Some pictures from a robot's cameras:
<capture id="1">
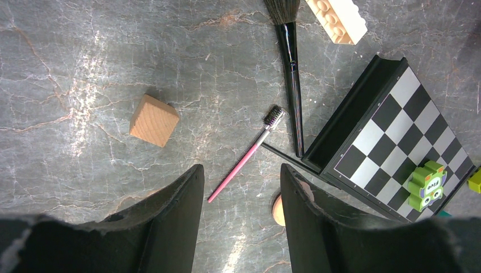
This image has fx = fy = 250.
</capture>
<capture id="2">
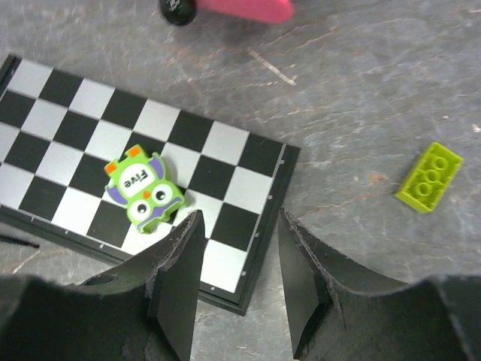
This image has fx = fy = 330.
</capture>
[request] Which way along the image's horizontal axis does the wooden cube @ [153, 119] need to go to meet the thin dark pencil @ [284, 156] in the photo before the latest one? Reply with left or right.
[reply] right
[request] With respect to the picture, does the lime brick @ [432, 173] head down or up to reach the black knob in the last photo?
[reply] up
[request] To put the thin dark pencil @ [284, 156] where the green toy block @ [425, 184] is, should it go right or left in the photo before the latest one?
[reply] right
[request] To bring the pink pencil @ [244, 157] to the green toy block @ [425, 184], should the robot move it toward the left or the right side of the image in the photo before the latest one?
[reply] right
